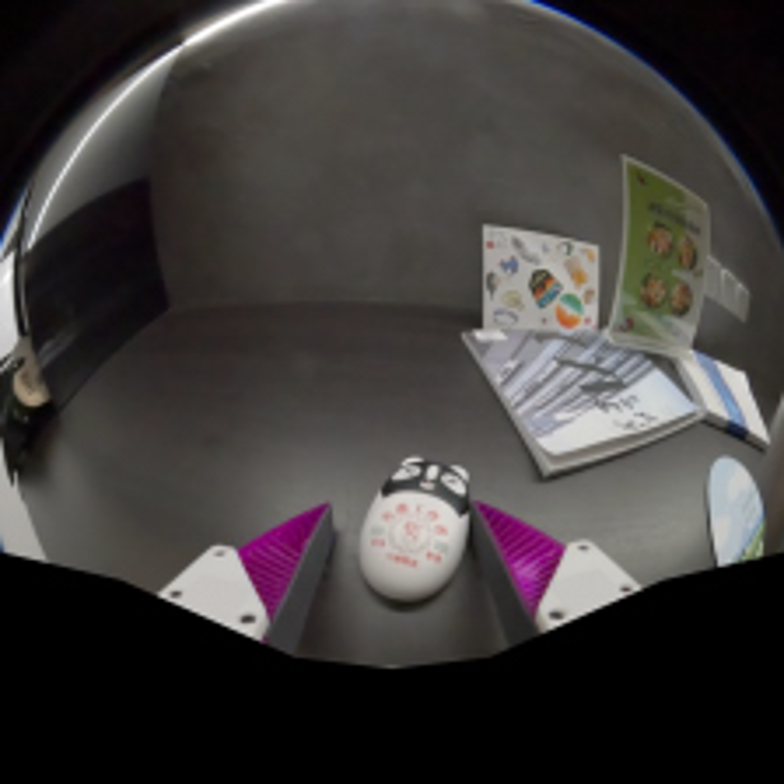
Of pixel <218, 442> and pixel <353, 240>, pixel <218, 442> is lower.
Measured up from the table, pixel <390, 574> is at 4.5 centimeters.
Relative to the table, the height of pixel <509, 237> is 13.8 centimeters.
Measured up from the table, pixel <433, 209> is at 16.6 centimeters.
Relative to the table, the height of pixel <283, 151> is 29.3 centimeters.
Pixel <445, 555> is 4.7 centimeters above the table.
